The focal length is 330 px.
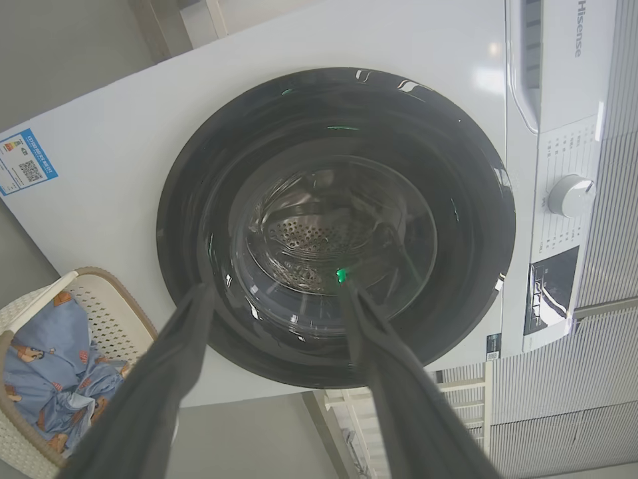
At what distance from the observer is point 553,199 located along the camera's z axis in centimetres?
43.4

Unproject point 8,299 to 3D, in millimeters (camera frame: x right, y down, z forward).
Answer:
(-446, 87, 420)

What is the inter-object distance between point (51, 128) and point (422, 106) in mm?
440

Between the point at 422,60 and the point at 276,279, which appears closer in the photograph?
the point at 422,60

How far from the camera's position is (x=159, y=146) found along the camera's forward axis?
1.253ft

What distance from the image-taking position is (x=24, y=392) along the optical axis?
363mm

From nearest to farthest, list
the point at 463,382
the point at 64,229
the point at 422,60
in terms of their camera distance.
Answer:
the point at 422,60 < the point at 64,229 < the point at 463,382

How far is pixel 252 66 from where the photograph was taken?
0.339 meters

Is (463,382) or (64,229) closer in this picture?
(64,229)

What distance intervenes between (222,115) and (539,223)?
1.374 ft

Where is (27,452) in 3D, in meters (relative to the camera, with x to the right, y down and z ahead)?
(-0.321, 0.238, 0.323)

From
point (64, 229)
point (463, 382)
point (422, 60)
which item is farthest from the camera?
point (463, 382)

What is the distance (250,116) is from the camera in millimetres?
341

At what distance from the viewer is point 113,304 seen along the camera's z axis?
478mm

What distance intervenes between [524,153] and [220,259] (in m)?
0.401

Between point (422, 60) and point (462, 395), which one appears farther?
point (462, 395)

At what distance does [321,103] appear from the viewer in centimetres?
34.2

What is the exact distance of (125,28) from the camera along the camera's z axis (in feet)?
2.771

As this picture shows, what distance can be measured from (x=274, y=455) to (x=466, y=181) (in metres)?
1.223

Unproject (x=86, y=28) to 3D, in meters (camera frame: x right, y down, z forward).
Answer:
(-0.543, -0.496, 0.686)

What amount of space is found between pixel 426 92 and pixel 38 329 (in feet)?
1.807

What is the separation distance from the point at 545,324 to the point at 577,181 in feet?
0.808

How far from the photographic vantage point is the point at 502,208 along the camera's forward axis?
15.93 inches
